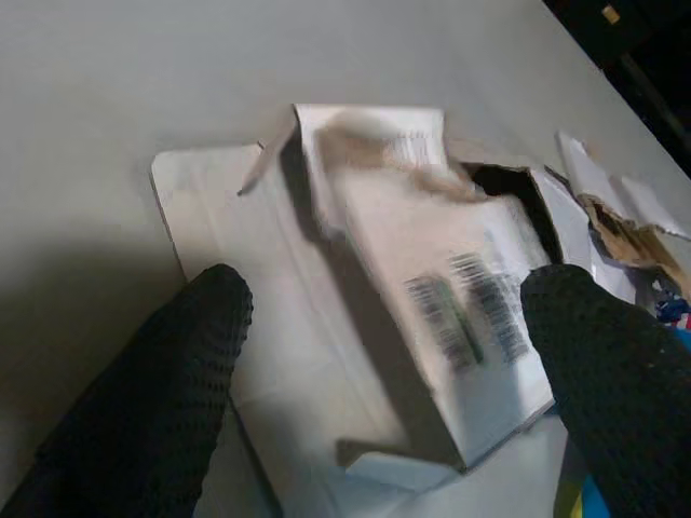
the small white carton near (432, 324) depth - 11.0 cm
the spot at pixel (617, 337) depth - 7.0 cm
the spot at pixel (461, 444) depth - 10.2 cm
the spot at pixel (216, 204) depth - 11.7 cm
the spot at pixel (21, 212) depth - 9.1 cm
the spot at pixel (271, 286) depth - 11.4 cm
